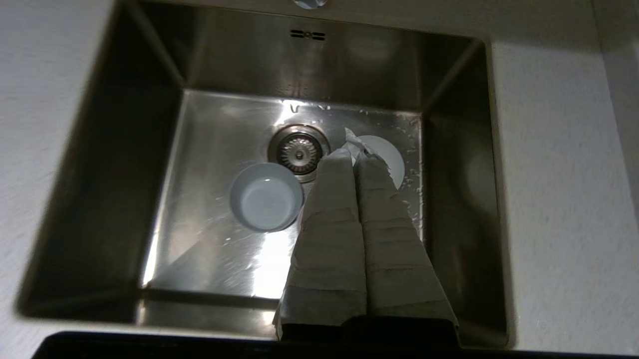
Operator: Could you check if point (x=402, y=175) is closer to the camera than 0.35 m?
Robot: No.
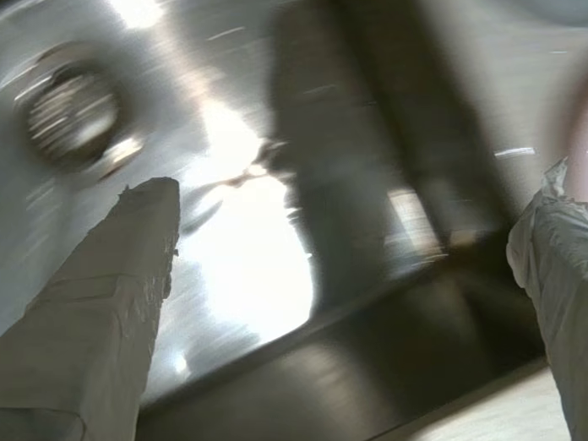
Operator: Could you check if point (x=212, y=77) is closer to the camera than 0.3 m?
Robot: No.
